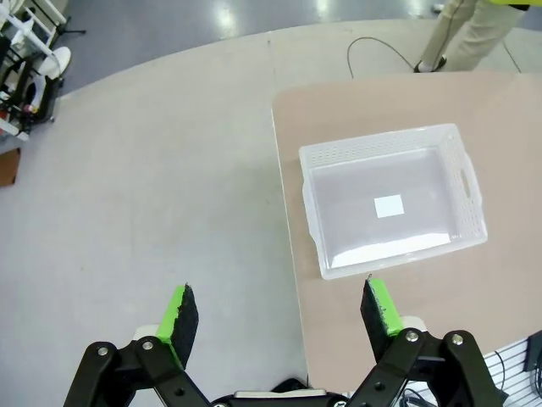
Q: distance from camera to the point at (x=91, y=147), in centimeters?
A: That's 167.7 centimeters.
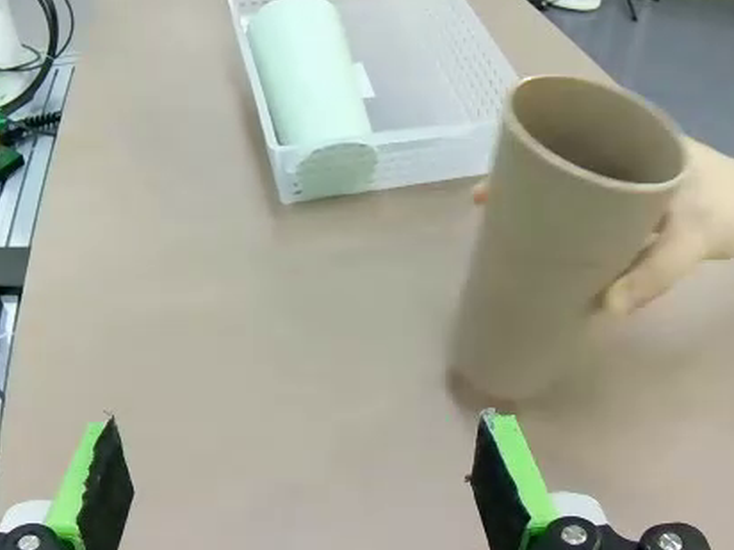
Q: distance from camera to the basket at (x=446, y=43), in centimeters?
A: That's 59.7 centimeters.
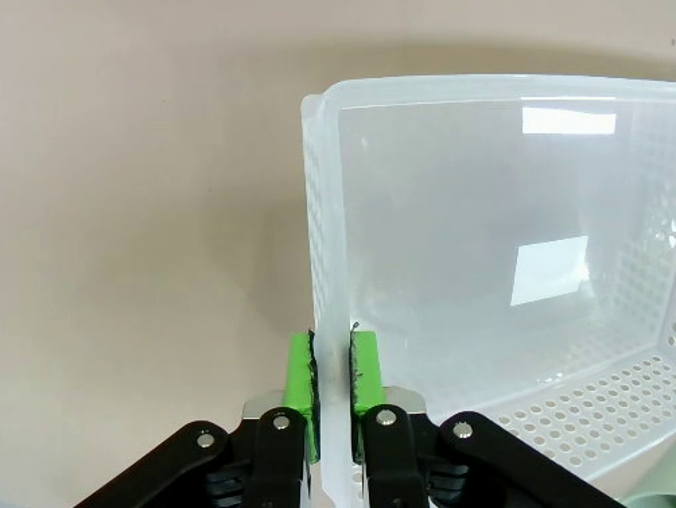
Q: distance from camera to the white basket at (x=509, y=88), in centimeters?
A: That's 14.6 centimeters.
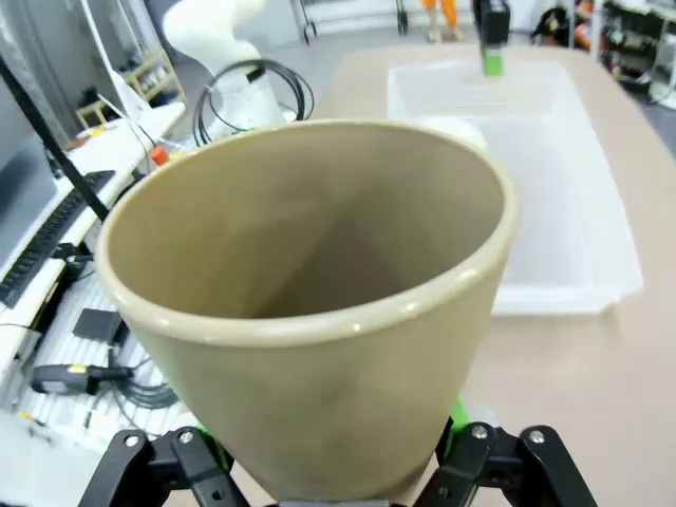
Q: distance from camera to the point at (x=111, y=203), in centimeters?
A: That's 83.0 centimeters.
